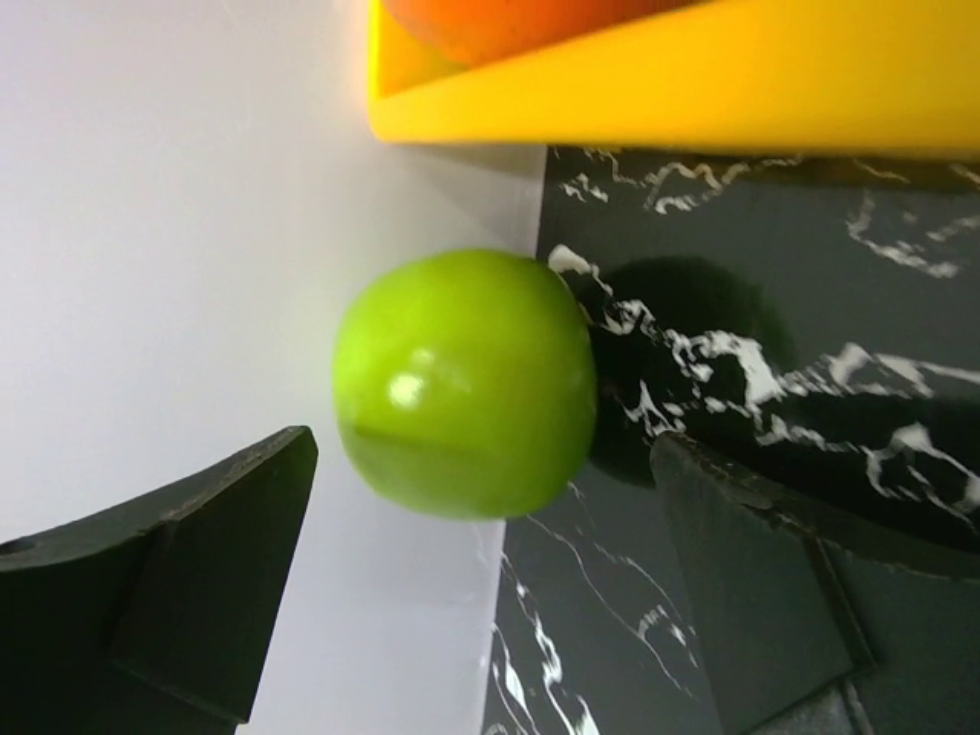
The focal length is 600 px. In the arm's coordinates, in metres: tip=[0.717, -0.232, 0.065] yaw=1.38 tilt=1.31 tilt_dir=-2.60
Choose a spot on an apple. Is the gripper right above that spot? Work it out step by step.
Apple: at (464, 383)
Going straight down, the gripper lands at: (484, 450)
Offset right in the image ≈ 0.006 m, ignoring height (the point only appears left of the landing spot because of the viewpoint)
Offset up in the image ≈ 0.017 m
Image right, in the arm's axes = (cos(yaw), sin(yaw)) = (cos(1.38), sin(1.38)) = (0.190, 0.982)
Image up, in the arm's axes = (-sin(yaw), cos(yaw)) = (-0.982, 0.190)
Move = offset right × image right + offset up × image up = 0.006 × (0.190, 0.982) + 0.017 × (-0.982, 0.190) = (-0.016, 0.009) m
Goal = tip + move = (0.717, -0.232) + (-0.016, 0.009) = (0.701, -0.223) m
Distance to move = √((-0.016)² + 0.009²) = 0.018 m
Lined up (within 0.02 m)? 0.018 < 0.02, so yes
